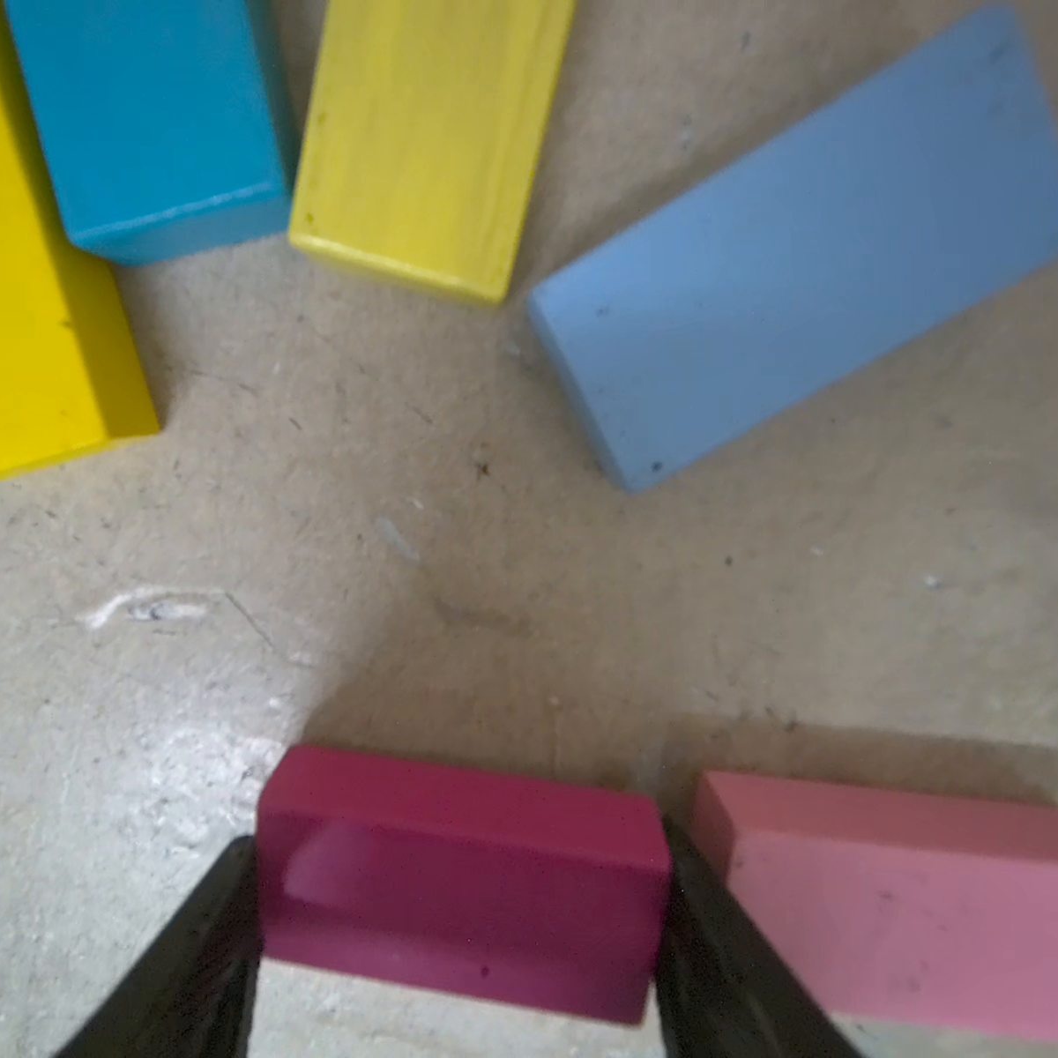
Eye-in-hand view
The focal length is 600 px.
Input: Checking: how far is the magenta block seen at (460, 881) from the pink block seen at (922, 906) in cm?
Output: 7 cm
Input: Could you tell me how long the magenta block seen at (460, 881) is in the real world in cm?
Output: 6 cm
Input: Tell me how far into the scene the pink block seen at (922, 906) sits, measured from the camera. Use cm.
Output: 9 cm
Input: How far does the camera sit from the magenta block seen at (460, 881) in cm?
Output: 9 cm
